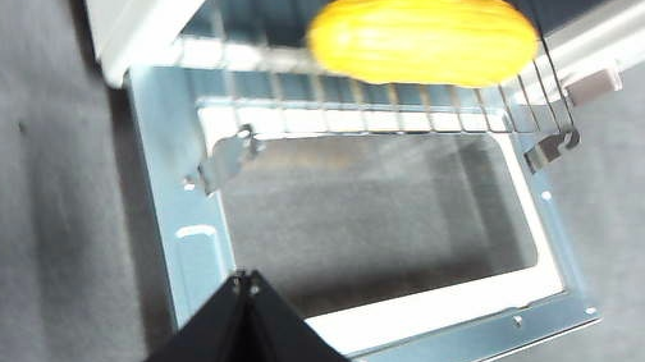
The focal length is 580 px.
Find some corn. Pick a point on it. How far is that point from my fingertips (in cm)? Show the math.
Where the fingertips would meet: pixel (249, 312), depth ≈ 12.3 cm
Corn: pixel (376, 37), depth ≈ 27.1 cm
Ahead = object depth - fingertip depth = 27.1 - 12.3 = 14.8 cm
Right of the fingertips ≈ 6.0 cm
Down from the fingertips ≈ -9.3 cm
Straight-line distance = √(ahead² + right² + down²) = √(14.8² + 6.0² + (-9.3)²) = 18.5 cm
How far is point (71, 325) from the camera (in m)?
0.24
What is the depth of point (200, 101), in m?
0.26
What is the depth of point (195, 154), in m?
0.25
